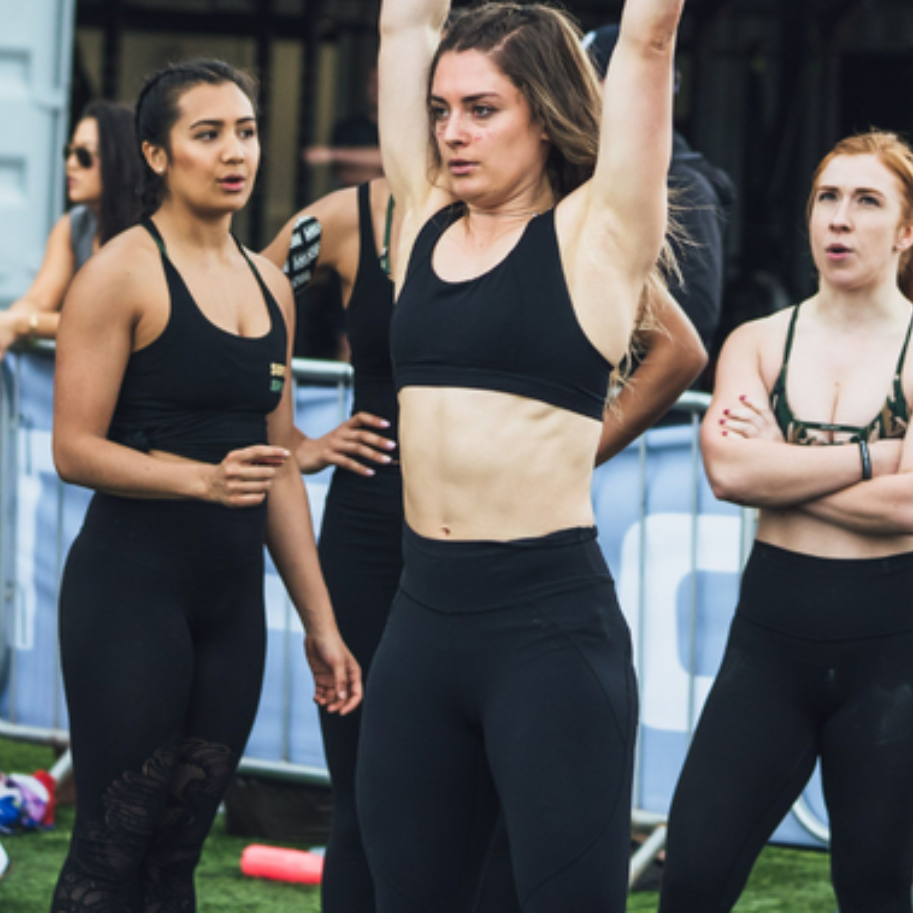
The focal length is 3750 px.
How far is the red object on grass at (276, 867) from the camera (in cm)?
977.0
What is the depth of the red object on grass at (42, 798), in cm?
1050.8
